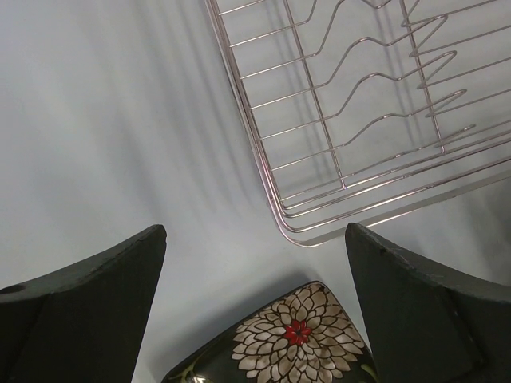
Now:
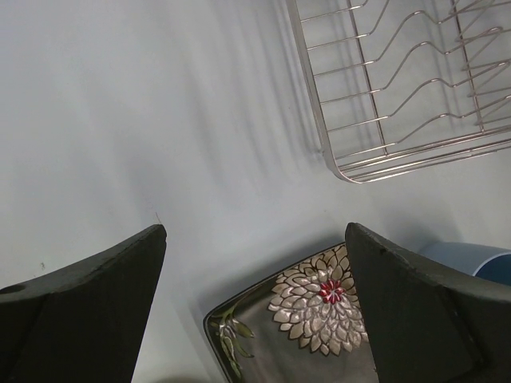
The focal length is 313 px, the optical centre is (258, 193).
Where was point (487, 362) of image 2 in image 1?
on the gripper
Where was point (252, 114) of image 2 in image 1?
[195, 151]
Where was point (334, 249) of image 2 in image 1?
[296, 292]
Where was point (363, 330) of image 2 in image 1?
[334, 366]
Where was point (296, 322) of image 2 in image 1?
[263, 368]
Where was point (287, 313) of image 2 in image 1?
[252, 360]
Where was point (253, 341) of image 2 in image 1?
out of view
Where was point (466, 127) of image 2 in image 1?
[427, 146]
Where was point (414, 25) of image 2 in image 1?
[367, 37]
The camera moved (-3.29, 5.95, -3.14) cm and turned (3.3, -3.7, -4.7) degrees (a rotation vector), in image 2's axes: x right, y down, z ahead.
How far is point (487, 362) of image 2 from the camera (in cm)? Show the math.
Match in image 1: it moves with the camera, so can't triangulate
Depth ≈ 6.1 cm
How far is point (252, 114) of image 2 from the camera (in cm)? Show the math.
Match in image 1: (195, 151)
Lens distortion: small
Corrected for the turn = (195, 151) rotated by (-3.3, 3.7, 4.7) degrees = (219, 165)
Shift in y = 165 - 114 = 51 px
Pixels from centre = 165 - 193 = -28 px
Depth = (focal length · move down - pixels from centre · move ahead) / shift = (313 · 5.95 - (-28) · (-3.14)) / 51 = (1862.35 - 87.92) / 51 = 1774.43 / 51 = 34.8 cm
